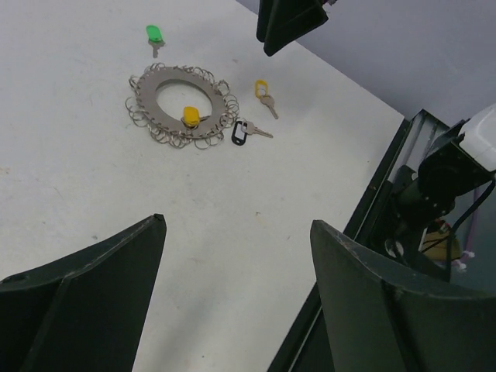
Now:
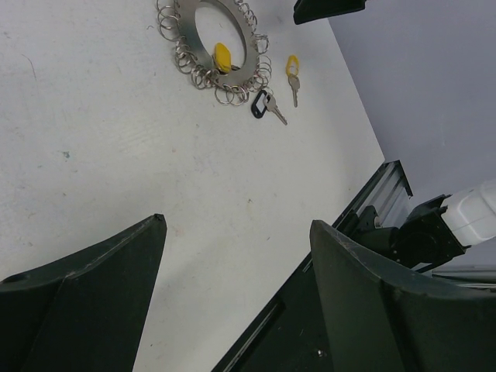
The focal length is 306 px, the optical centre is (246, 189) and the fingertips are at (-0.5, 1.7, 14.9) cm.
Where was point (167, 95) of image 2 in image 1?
[155, 165]
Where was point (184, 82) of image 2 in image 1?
[167, 149]
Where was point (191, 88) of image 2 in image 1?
[173, 151]
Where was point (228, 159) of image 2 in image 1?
[224, 188]
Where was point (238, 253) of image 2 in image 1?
[260, 259]
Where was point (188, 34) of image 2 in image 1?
[155, 115]
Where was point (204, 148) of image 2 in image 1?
[199, 189]
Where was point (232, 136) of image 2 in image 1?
[221, 169]
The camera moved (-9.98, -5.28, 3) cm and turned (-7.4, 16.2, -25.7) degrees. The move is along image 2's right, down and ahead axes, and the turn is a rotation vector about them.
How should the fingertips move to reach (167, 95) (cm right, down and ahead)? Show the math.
Match in image 1: (155, 165)
Lens distortion: small
Without the rotation = (155, 165) rotated by (7.4, -16.2, 25.7) degrees = (81, 55)
Parallax in x = 81 − 167 = -86 px
Pixels from centre = 81 − 246 = -165 px
Depth = (focal length × move right − pixels from centre × move ahead) ÷ parallax = (306 × (-9.98) − (-165) × 3) ÷ (-86) = (-3053.88 − (-495)) ÷ (-86) = -2558.88 ÷ (-86) = 29.8 cm
Right of the camera = (x − centre x) × depth ÷ focal length = (167 − 246) × 29.8 ÷ 306 = -7.7 cm
Down from the camera = (y − centre y) × depth ÷ focal length = (95 − 189) × 29.8 ÷ 306 = -9.2 cm
From the fingertips = (right, down, depth) − fingertips = (-7.7, -9.2, 29.8) − (-0.5, 1.7, 14.9) = (-7.2, -10.9, 14.9) cm
Would the fingertips close on that exact spot? no
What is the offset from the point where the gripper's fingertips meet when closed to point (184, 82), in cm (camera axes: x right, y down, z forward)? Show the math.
Match in image 1: (167, 149)
Lens distortion: small
Without the rotation = (167, 149) rotated by (7.4, -16.2, 25.7) degrees = (103, 46)
Parallax in x = 103 − 184 = -81 px
Pixels from centre = 103 − 246 = -143 px
Depth = (focal length × move right − pixels from centre × move ahead) ÷ parallax = (306 × (-9.98) − (-143) × 3) ÷ (-81) = (-3053.88 − (-429)) ÷ (-81) = -2624.88 ÷ (-81) = 32.4 cm
Right of the camera = (x − centre x) × depth ÷ focal length = (184 − 246) × 32.4 ÷ 306 = -6.6 cm
Down from the camera = (y − centre y) × depth ÷ focal length = (82 − 189) × 32.4 ÷ 306 = -11.3 cm
From the fingertips = (right, down, depth) − fingertips = (-6.6, -11.3, 32.4) − (-0.5, 1.7, 14.9) = (-6.1, -13.0, 17.5) cm
Would the fingertips close on that exact spot? no
